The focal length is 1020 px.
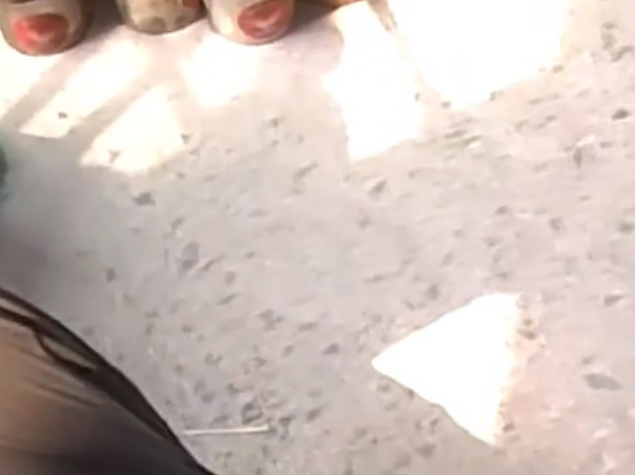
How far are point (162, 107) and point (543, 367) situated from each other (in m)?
0.406

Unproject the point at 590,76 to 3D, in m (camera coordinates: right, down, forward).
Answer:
(0.246, -0.146, 0.938)

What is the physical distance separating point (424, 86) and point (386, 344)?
10.03 inches

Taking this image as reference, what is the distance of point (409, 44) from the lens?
3.134 feet

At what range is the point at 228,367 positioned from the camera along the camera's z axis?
0.824 m

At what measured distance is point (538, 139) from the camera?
91.3 centimetres

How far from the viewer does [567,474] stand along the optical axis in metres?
0.780

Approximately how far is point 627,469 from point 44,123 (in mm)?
570

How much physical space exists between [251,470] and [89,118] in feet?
1.167

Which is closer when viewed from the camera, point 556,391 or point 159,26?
point 556,391

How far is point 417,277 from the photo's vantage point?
0.853m

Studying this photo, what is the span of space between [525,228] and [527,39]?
19.8 cm

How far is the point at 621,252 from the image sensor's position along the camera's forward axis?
2.840 feet

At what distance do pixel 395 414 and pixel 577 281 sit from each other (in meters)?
0.192

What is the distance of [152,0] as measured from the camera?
924 millimetres

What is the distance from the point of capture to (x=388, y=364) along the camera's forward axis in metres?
0.816

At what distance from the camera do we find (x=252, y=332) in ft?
2.745

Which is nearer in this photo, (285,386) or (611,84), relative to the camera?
(285,386)

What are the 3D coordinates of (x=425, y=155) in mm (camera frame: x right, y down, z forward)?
(95, -72, 903)

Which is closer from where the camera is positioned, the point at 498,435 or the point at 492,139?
the point at 498,435

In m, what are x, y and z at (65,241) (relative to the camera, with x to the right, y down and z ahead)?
(-0.217, 0.004, 0.866)
